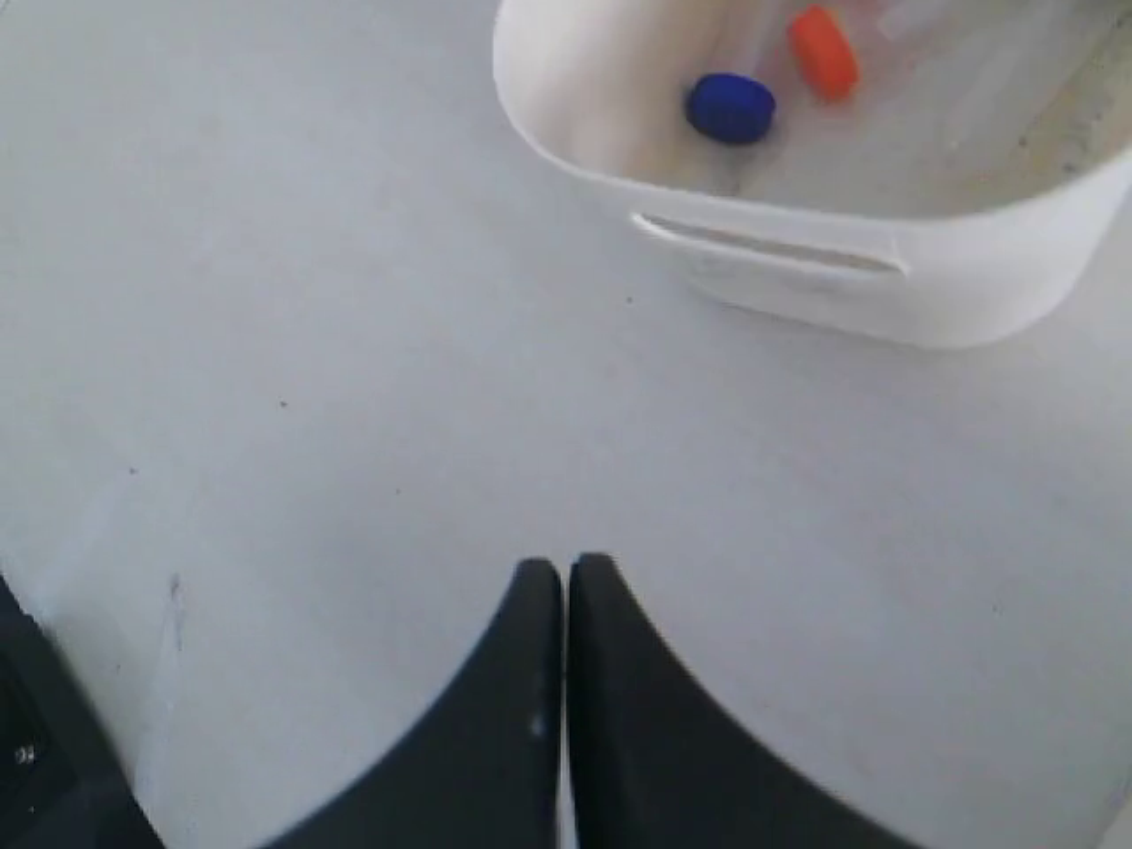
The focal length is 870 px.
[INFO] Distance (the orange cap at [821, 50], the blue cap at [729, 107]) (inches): 1.7
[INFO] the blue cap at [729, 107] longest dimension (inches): 1.4
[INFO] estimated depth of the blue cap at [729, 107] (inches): 13.5
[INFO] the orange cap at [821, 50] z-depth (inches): 13.7
